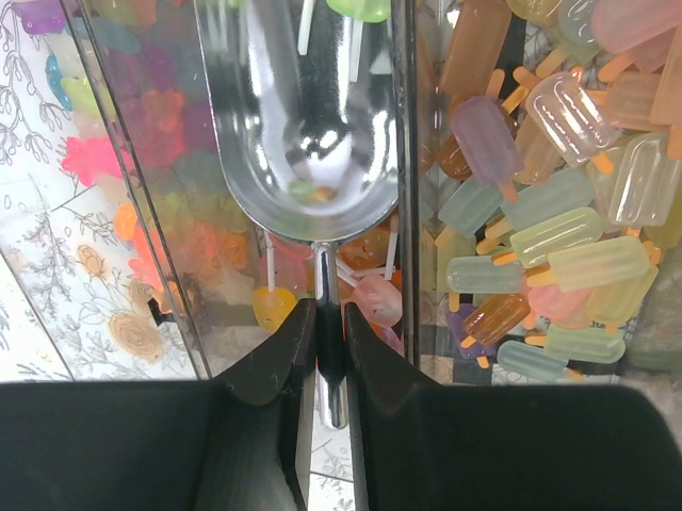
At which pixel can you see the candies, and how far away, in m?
[554,224], 0.150 m

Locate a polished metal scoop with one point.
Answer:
[304, 128]

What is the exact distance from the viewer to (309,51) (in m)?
0.126

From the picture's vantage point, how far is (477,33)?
0.122m

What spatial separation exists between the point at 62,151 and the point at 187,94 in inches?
2.85

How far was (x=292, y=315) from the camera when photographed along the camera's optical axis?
12.7 centimetres

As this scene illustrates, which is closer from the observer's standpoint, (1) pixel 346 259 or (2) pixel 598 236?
(2) pixel 598 236

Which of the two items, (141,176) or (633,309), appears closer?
(633,309)

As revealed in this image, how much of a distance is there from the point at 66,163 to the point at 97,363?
0.511 feet

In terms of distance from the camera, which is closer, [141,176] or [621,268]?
[621,268]

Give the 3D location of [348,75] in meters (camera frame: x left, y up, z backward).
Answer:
(-0.005, 0.057, -0.128)

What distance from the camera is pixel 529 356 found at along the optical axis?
184mm

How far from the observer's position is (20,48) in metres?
0.181

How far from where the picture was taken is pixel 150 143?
19.3cm

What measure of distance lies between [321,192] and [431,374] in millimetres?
111

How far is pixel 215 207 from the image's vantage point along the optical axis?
193mm

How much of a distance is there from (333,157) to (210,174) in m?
0.078

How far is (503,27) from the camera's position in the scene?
0.393 feet

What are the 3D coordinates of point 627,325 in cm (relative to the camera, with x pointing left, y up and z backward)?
(-11.6, -2.6, -16.2)
